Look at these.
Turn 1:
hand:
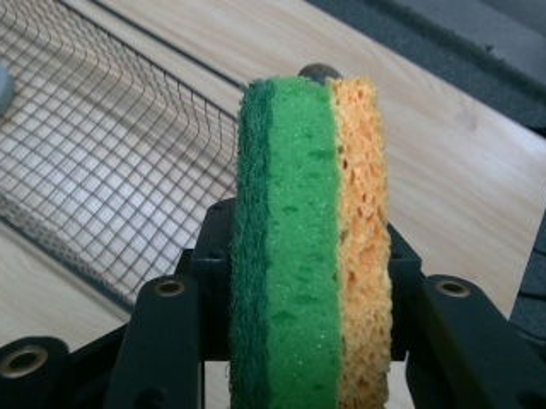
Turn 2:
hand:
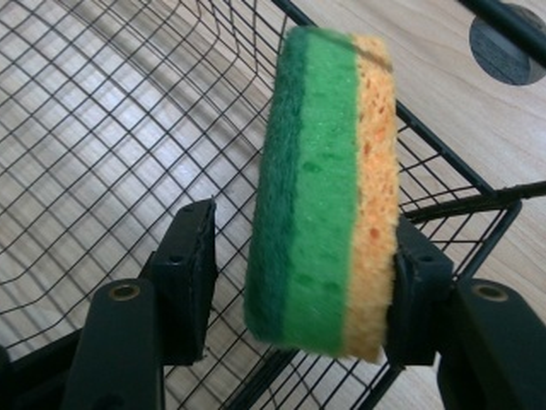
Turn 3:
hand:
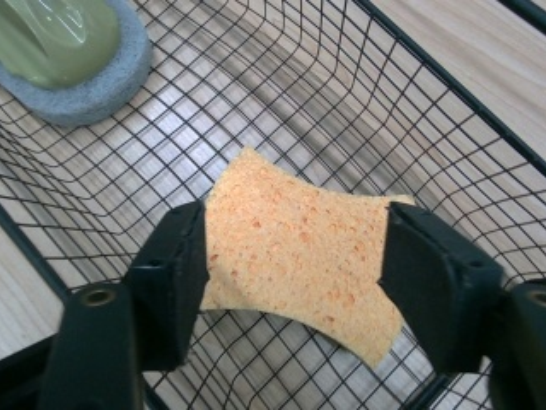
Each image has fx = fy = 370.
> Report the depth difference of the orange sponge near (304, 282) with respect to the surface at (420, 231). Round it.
8 cm
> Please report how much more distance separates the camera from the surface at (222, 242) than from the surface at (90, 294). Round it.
10 cm
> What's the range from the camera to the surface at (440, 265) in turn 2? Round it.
7 cm
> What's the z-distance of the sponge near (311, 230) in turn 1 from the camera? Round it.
6 cm
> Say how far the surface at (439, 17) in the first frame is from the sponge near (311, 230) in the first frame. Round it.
146 cm
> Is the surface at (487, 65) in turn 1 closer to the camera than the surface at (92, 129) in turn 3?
nope
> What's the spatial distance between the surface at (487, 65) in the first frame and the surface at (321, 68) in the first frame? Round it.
110 cm
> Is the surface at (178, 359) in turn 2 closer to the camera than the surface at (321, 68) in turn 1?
yep
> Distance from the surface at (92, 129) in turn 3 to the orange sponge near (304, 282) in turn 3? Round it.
14 cm
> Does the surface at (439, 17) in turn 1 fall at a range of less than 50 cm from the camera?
nope
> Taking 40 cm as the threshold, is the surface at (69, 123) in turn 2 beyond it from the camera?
nope
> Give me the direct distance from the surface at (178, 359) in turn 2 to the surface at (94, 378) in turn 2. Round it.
3 cm
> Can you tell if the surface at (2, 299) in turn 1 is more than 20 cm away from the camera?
yep
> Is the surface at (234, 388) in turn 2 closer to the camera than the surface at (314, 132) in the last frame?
yep
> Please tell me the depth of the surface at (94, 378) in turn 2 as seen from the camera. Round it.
5 cm
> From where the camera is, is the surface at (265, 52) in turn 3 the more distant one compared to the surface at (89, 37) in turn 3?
yep
